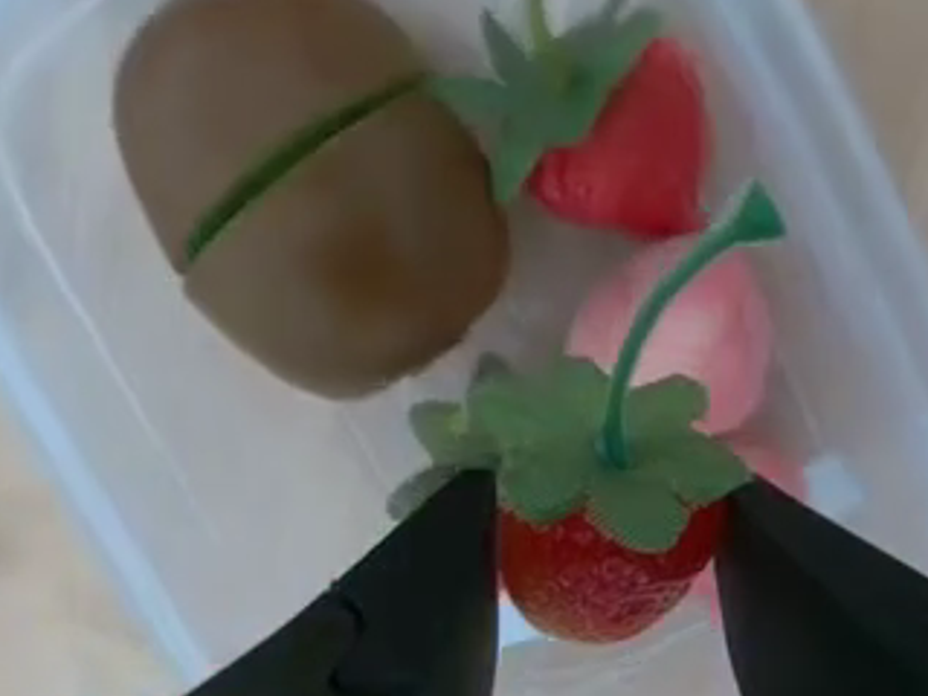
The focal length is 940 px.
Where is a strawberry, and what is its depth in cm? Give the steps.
Location: (587, 114)
Edge pixels: (537, 197), (657, 19)
Apparent size = √((657 − 537)² + (197 − 19)²) = 215 px
Physical size ≈ 3.2 cm
Distance = focal length × physical size ÷ apparent size = 940 × 3.2 ÷ 215 = 14.0 cm
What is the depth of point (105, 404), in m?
0.195
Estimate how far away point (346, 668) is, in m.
0.063
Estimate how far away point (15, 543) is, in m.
0.209
